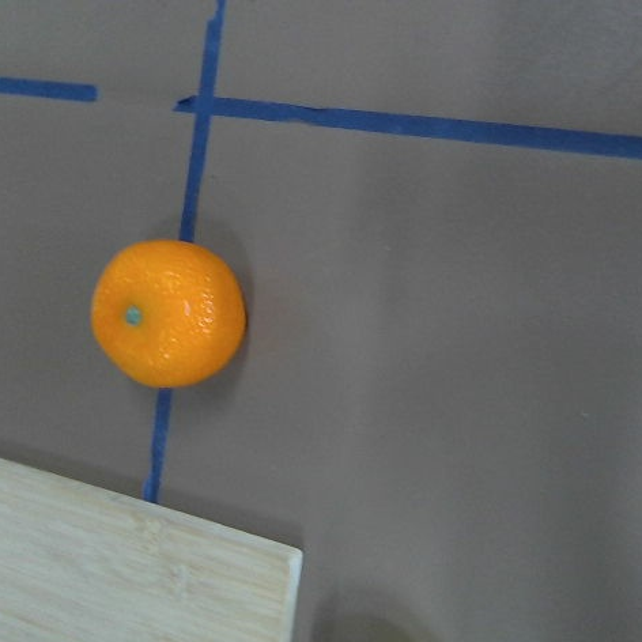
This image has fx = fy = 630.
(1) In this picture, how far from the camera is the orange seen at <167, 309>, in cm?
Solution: 30.0 cm
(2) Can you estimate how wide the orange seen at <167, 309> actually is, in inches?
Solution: 2.9 in
